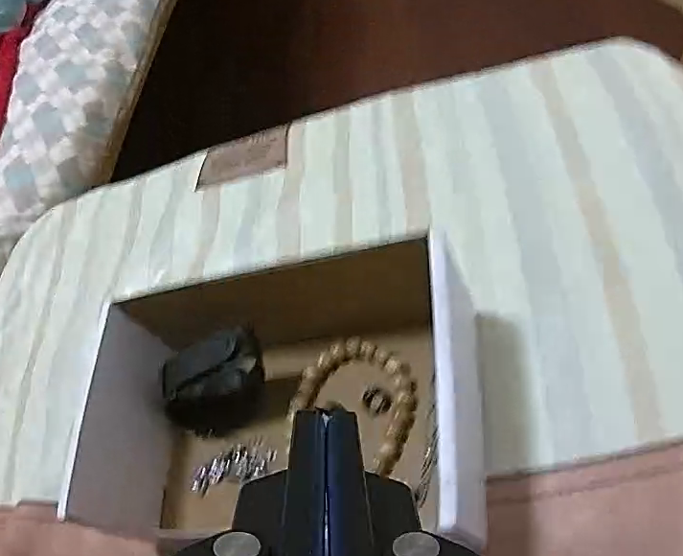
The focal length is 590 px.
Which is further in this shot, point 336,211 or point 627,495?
point 336,211

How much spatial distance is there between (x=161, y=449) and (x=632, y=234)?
0.898 feet

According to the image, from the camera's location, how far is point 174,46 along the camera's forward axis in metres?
1.606

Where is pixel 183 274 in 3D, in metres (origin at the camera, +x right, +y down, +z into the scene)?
(-0.105, -0.002, 0.385)

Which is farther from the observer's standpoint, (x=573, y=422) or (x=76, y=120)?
(x=76, y=120)

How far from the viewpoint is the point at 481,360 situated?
0.274 metres

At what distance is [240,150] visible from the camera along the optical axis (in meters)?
0.432

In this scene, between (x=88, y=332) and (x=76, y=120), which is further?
(x=76, y=120)

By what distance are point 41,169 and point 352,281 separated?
0.460 meters

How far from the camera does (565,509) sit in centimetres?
22.2

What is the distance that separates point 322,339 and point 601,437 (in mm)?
151

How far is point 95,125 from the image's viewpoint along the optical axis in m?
0.627

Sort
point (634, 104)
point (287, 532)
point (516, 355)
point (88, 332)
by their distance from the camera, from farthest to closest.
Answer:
1. point (88, 332)
2. point (634, 104)
3. point (516, 355)
4. point (287, 532)

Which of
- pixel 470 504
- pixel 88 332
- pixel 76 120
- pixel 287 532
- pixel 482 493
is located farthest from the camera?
pixel 76 120

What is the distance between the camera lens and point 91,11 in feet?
2.442

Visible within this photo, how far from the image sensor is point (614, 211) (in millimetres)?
282

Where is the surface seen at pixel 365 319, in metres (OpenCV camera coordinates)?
(0.012, 0.021, 0.295)

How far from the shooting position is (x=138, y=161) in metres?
1.334

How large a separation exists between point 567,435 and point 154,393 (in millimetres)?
214

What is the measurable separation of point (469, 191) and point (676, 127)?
0.127 m

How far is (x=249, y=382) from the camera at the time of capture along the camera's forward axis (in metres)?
0.286

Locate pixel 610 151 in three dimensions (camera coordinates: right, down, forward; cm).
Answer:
(14.9, -6.9, 29.8)

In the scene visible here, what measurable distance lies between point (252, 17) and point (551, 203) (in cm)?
142.6
